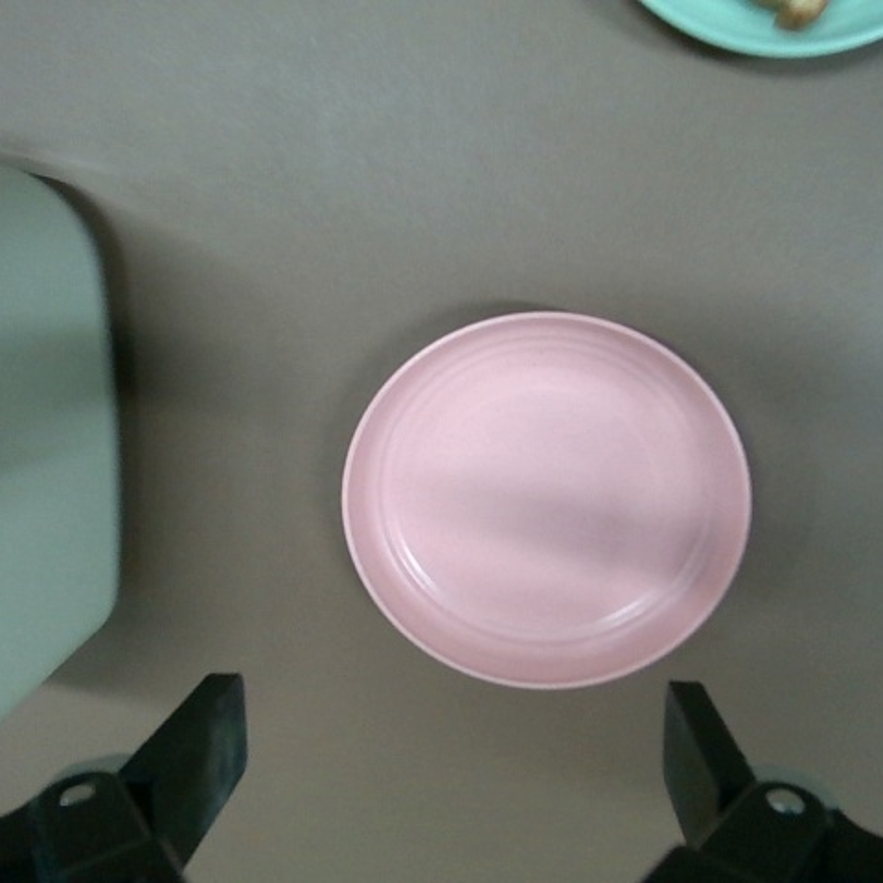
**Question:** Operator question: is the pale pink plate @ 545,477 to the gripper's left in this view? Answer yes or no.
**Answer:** no

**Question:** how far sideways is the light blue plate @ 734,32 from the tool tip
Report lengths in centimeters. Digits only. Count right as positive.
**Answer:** +10.6

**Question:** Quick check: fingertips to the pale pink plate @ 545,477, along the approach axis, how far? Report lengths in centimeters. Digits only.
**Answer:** 20.6

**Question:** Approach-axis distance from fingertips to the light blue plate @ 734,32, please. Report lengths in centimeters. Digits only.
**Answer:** 14.4

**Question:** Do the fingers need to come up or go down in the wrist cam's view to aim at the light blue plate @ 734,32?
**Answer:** up

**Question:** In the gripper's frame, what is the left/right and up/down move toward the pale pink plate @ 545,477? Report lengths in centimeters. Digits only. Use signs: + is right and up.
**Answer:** (+3.3, +3.0)

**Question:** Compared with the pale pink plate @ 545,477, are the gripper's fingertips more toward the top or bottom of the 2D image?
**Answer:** bottom

